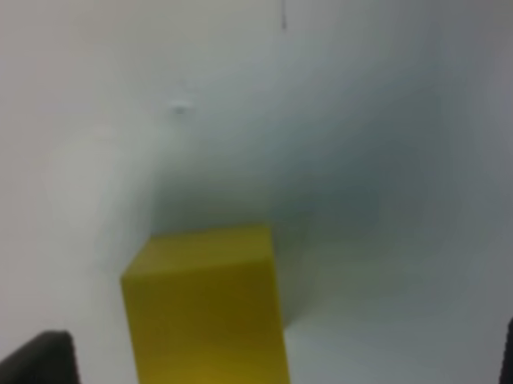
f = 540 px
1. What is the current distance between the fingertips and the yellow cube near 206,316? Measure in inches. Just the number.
1.2
